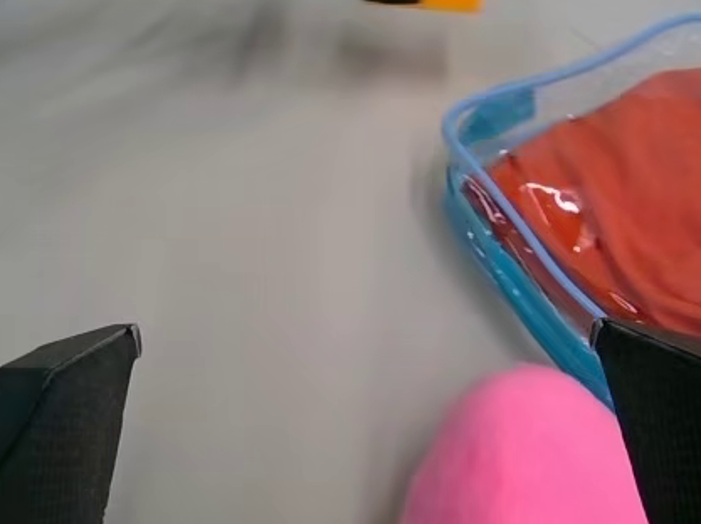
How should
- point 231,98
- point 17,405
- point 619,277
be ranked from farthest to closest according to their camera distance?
point 231,98 > point 619,277 > point 17,405

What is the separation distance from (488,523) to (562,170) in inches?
7.07

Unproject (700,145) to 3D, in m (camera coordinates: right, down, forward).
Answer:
(0.153, -0.051, 0.293)

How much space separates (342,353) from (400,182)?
0.327 ft

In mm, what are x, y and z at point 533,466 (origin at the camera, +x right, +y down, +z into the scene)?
(46, 52, 166)

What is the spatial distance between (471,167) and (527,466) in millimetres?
145

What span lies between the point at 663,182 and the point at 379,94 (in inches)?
5.91

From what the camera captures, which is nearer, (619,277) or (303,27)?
(619,277)

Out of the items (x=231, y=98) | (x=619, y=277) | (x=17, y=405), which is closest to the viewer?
(x=17, y=405)

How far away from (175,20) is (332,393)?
0.27m

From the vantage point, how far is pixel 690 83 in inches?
12.64

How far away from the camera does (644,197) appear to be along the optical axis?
0.918 feet

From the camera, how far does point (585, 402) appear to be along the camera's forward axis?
0.19 m

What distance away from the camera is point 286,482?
22.6 centimetres

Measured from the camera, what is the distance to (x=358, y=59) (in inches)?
14.97

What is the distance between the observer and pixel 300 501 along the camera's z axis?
22.2 cm

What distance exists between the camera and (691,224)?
268 mm

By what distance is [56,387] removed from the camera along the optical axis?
0.236ft

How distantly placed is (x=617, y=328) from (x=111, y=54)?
1.184ft

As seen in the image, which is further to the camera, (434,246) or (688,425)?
(434,246)

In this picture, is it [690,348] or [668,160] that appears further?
[668,160]

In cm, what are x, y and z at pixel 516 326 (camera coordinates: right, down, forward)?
(6.7, 2.6, 26.8)

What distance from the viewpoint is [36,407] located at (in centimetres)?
6.7
